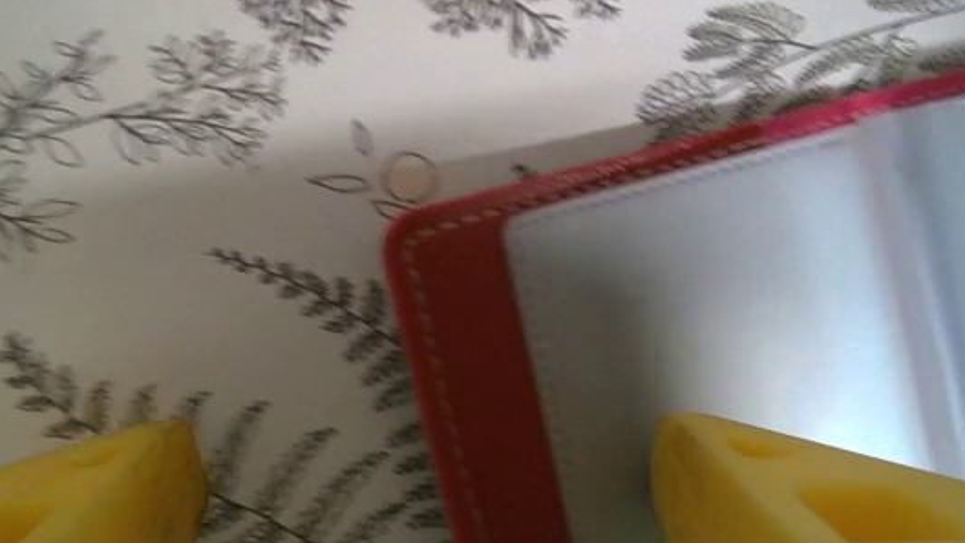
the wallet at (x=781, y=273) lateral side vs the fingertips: Right.
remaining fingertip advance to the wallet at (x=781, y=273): 0.020 meters.
